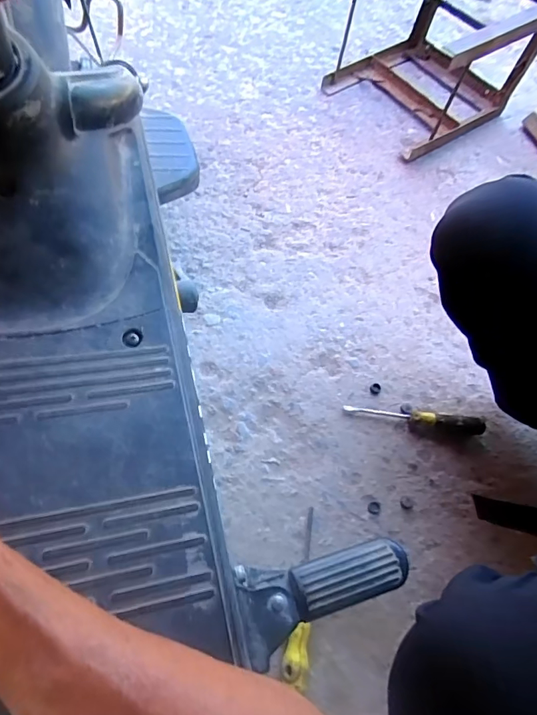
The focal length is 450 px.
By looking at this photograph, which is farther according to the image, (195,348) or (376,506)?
(195,348)

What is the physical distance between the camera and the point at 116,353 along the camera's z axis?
1.070 ft

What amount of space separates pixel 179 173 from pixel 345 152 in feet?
1.432

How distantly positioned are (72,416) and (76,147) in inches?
7.89

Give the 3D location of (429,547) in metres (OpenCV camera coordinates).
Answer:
(0.205, 0.245, 0.593)

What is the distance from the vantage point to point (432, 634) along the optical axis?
26.1 centimetres

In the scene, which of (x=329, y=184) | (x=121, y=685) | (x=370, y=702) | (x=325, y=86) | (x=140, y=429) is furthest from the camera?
(x=325, y=86)

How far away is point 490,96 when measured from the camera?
987 mm

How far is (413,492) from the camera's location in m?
0.620

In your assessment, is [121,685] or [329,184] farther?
[329,184]

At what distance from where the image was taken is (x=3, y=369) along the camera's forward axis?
0.980 feet

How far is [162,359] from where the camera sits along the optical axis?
0.332m

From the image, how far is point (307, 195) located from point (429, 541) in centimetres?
61.2

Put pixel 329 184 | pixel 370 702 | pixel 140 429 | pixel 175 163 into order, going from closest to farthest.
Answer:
pixel 140 429, pixel 370 702, pixel 175 163, pixel 329 184

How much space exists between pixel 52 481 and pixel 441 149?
949 millimetres

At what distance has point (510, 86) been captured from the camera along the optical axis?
37.61 inches

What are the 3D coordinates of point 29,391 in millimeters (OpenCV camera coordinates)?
(-167, 24, 297)

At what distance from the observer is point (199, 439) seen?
318 millimetres

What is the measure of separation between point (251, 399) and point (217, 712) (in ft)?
1.525

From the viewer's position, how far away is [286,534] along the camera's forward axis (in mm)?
576

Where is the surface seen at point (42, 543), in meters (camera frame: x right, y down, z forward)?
(-0.140, 0.115, 0.264)

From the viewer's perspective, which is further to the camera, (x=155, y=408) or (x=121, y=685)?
(x=155, y=408)

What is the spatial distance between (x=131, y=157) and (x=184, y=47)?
78.8 centimetres
